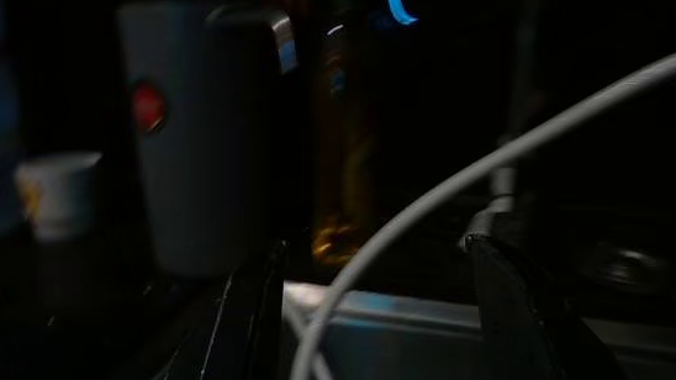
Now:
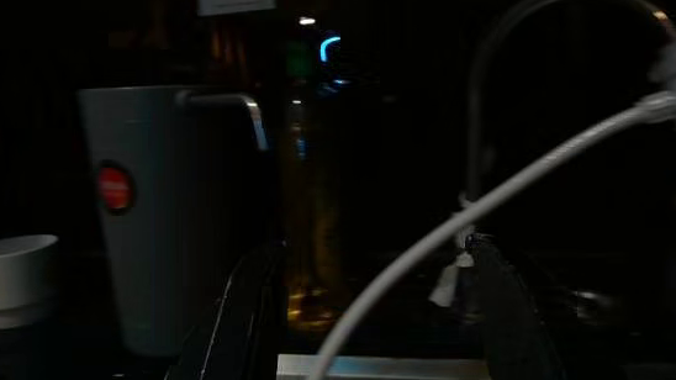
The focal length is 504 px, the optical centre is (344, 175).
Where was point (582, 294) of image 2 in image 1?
[626, 253]
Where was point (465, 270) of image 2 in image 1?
[501, 216]
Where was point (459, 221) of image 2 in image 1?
[493, 160]
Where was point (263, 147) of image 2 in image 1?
[286, 69]
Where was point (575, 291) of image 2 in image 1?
[618, 249]
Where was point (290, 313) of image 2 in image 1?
[317, 247]
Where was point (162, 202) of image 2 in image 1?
[193, 125]
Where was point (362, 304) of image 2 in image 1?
[382, 238]
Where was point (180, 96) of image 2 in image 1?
[213, 15]
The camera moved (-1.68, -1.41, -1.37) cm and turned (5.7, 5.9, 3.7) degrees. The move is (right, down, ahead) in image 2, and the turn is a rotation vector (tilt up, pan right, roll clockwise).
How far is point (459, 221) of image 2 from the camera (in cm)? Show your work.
Same point in image 1: (493, 160)
Lens distortion: small
Without the rotation = (493, 160) rotated by (-5.7, -5.9, -3.7) degrees = (439, 202)
Disparity in x = 439 − 459 = -20 px
Pixels from centre = 439 − 344 = 95 px
Depth = (focal length × move right − pixels from centre × move ahead) / disparity = (504 × (-1.68) − 95 × (-1.37)) / (-20) = (-846.72 − (-130.15)) / (-20) = -716.57 / (-20) = 35.8 cm
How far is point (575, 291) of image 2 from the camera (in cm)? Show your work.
Same point in image 1: (618, 249)
Lens distortion: small
Without the rotation = (618, 249) rotated by (-5.7, -5.9, -3.7) degrees = (564, 280)
Disparity in x = 564 − 575 = -11 px
Pixels from centre = 564 − 344 = 220 px
Depth = (focal length × move right − pixels from centre × move ahead) / disparity = (504 × (-1.68) − 220 × (-1.37)) / (-11) = (-846.72 − (-301.4)) / (-11) = -545.32 / (-11) = 49.6 cm
